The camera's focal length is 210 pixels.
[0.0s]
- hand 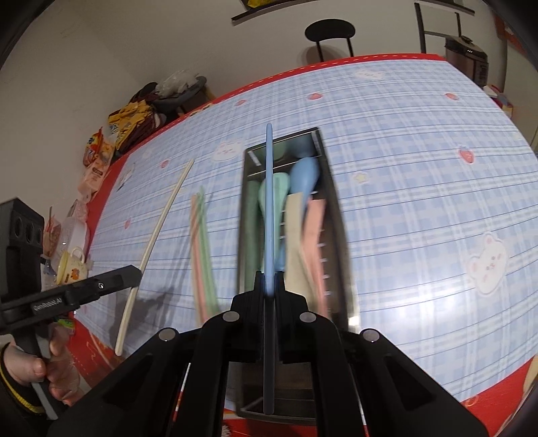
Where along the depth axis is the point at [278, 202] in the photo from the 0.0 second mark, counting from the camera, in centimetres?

Approximately 22 centimetres

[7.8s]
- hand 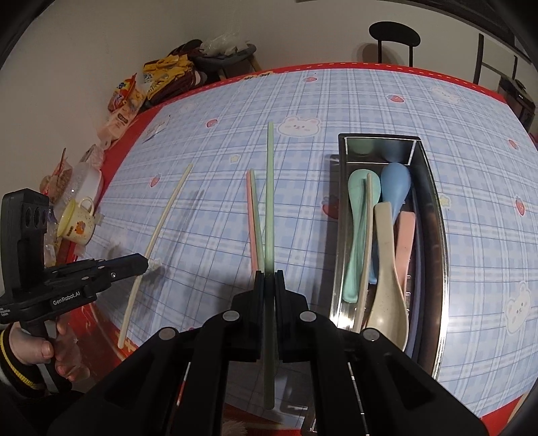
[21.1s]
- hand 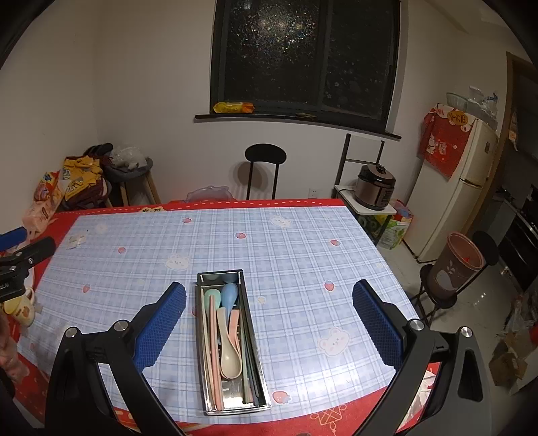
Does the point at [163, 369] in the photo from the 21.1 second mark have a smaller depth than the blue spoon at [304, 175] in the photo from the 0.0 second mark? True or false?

False

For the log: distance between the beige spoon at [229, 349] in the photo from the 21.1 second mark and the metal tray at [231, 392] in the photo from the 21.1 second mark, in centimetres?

Approximately 8 centimetres

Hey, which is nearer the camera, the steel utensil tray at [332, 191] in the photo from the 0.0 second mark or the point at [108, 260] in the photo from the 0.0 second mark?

The steel utensil tray at [332, 191] in the photo from the 0.0 second mark

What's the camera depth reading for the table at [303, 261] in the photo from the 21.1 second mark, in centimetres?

Approximately 51 centimetres

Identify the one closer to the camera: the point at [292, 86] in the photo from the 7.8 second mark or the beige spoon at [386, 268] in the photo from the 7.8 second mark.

The beige spoon at [386, 268] in the photo from the 7.8 second mark

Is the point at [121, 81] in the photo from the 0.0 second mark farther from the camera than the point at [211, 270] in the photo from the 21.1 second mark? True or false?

True

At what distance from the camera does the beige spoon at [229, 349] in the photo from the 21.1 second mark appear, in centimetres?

Approximately 31 centimetres

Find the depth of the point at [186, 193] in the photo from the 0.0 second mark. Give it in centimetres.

Approximately 33 centimetres

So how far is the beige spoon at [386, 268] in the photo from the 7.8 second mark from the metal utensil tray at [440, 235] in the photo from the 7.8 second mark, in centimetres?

Approximately 6 centimetres

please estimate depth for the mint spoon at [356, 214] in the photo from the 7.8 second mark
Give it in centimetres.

Approximately 19 centimetres

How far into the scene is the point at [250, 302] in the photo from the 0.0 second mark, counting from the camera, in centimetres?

Approximately 9 centimetres

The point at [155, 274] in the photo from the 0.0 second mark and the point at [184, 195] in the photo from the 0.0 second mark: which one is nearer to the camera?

The point at [155, 274] in the photo from the 0.0 second mark

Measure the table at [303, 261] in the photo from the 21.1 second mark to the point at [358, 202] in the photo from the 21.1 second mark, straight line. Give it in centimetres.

Approximately 108 centimetres

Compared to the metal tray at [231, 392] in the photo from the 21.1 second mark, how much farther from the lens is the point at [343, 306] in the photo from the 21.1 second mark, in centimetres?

Approximately 15 centimetres

